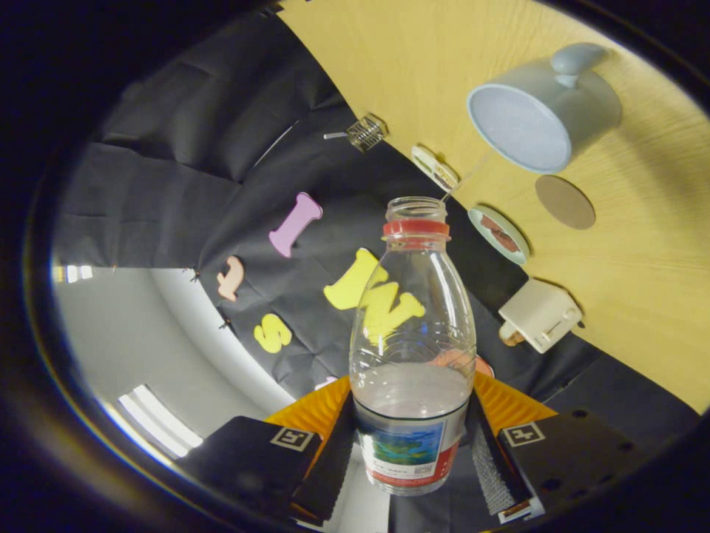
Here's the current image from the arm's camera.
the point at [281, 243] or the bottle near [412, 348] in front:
The bottle near [412, 348].
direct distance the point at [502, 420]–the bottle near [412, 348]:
0.054m.
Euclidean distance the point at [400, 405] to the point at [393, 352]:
0.027m.
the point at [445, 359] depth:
0.086m.
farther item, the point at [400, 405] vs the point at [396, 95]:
The point at [396, 95].
